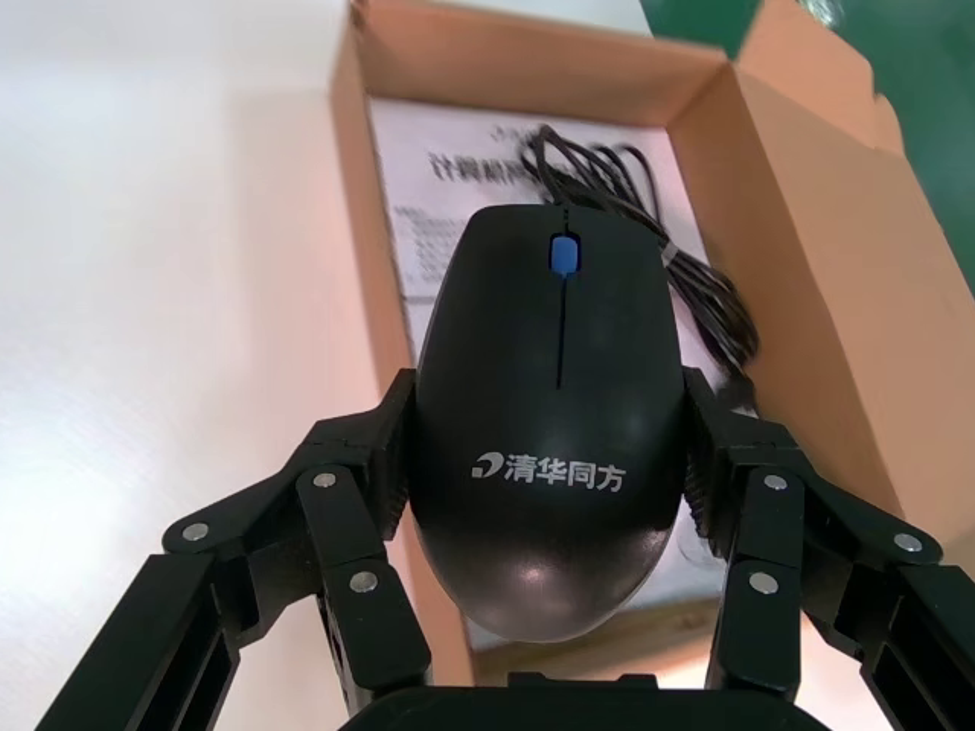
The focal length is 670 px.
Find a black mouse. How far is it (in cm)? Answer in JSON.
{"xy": [547, 437], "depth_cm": 12.3}
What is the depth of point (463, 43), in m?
0.237
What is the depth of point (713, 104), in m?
0.292
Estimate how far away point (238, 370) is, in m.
0.230
